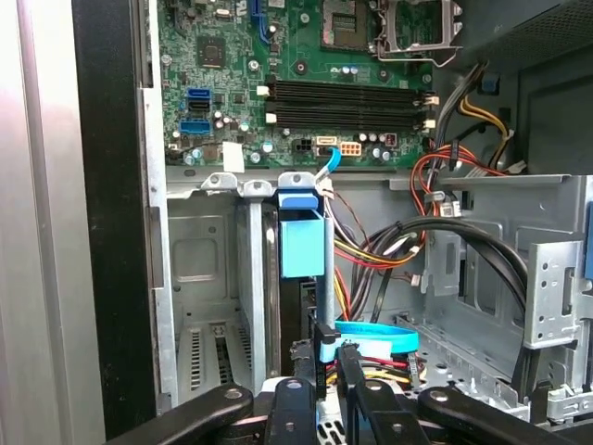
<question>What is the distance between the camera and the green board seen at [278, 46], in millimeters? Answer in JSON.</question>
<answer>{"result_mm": 295}</answer>
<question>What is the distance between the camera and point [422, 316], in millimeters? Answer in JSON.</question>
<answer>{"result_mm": 368}</answer>
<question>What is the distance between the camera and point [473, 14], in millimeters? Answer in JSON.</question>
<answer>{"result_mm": 293}</answer>
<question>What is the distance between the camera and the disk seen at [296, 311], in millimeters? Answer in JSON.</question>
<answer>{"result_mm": 178}</answer>
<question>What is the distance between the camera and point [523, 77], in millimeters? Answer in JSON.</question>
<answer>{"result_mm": 364}</answer>
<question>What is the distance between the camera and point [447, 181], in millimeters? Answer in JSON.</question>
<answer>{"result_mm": 314}</answer>
